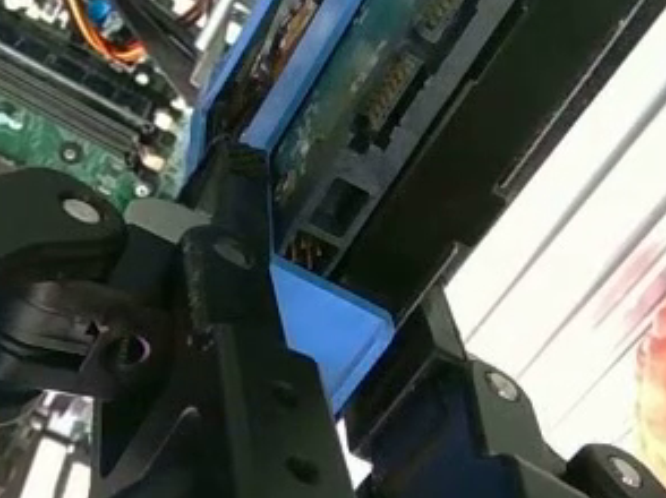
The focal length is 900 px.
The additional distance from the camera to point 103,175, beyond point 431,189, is 0.307 m.
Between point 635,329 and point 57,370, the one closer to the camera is point 57,370.
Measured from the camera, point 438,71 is 0.120 m away.
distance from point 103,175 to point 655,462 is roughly 0.334 m
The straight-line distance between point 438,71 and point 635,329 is 0.427 m.
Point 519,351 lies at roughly 0.516 m from the camera.
